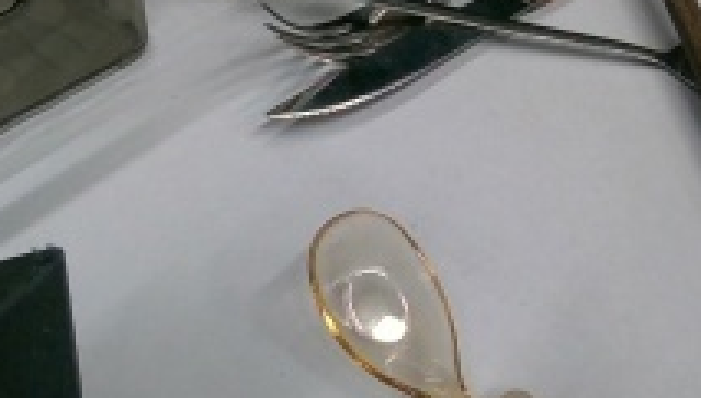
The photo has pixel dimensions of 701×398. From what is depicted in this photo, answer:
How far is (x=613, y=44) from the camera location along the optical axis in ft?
0.76

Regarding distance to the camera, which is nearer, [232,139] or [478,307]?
[478,307]

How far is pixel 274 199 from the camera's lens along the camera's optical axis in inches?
7.16

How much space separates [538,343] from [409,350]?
0.03 metres

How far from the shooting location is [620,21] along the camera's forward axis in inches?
9.77

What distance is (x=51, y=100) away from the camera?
0.20 m

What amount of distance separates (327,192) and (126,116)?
60mm

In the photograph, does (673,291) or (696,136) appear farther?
(696,136)

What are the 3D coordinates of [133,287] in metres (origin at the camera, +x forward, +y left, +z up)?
(0.161, 0.049, -0.020)

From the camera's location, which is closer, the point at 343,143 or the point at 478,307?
the point at 478,307

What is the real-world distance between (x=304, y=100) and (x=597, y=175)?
3.31 inches

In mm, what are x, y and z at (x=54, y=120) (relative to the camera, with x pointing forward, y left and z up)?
(193, 79, 21)

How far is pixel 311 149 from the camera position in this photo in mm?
194

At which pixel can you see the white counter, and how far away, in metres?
(580, 261), 0.177 metres

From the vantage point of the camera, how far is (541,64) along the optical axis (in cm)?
22.8

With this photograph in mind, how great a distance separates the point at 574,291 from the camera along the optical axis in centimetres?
17.1

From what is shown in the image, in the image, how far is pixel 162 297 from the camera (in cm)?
16.0

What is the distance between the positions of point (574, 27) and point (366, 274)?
0.13 metres
